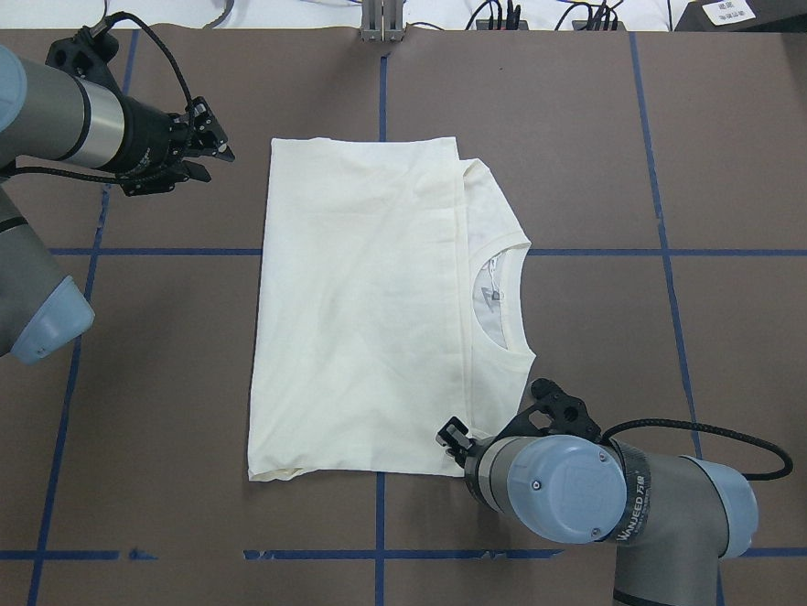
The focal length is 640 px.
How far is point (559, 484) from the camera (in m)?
0.456
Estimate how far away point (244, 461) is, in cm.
79.0
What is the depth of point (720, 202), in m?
0.933
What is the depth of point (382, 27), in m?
1.003
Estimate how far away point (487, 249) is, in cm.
89.5
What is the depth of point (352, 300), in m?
0.863
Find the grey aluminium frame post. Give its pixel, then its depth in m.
(381, 20), 0.994 m
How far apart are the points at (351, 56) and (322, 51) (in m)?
0.048
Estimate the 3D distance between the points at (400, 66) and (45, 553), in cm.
84.4
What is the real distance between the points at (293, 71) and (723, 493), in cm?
85.5
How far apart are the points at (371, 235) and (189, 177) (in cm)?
26.2
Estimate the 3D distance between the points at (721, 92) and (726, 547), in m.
0.784
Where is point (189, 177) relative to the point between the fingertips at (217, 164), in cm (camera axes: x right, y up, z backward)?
-2.4, -2.2, 2.8
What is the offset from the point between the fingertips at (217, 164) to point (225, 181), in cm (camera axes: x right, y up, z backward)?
-3.7, 1.9, -17.4
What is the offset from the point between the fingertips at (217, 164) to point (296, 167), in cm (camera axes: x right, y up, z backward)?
6.9, 3.9, -16.5
